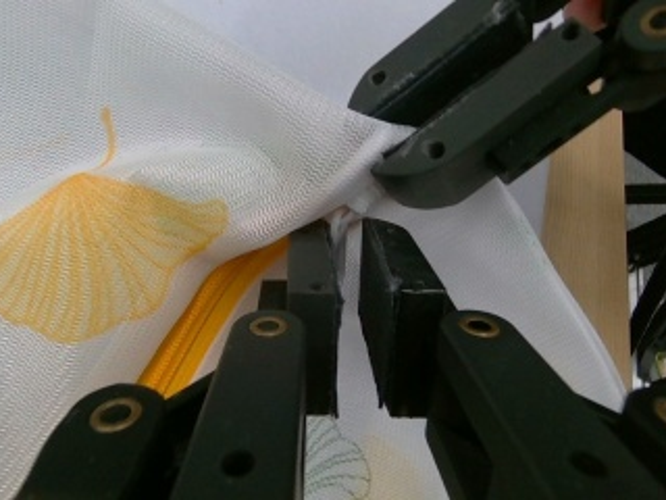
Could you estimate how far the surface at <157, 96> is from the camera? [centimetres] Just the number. 12.7
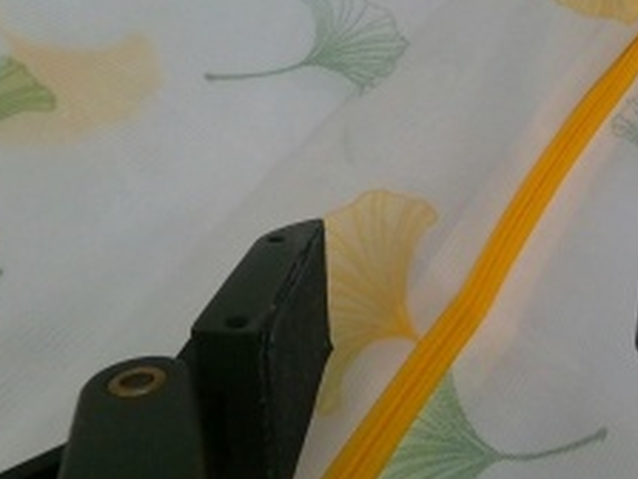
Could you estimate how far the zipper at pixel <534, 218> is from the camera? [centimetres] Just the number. 18.1
